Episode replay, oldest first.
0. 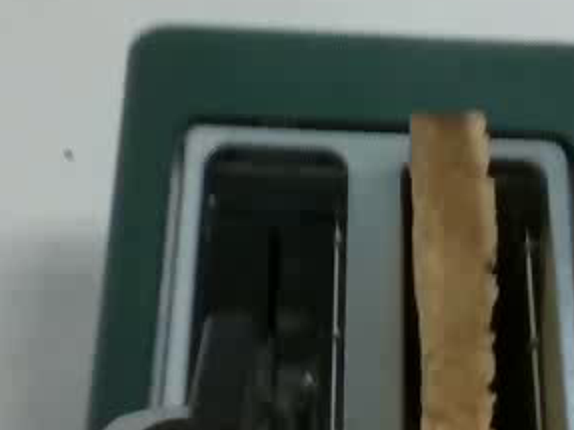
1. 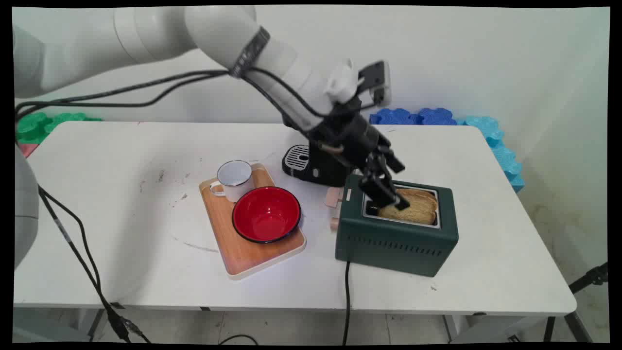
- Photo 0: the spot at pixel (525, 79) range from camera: 306 millimeters.
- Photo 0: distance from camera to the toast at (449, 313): 218 millimeters.
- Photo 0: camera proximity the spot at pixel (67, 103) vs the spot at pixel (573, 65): The spot at pixel (573, 65).
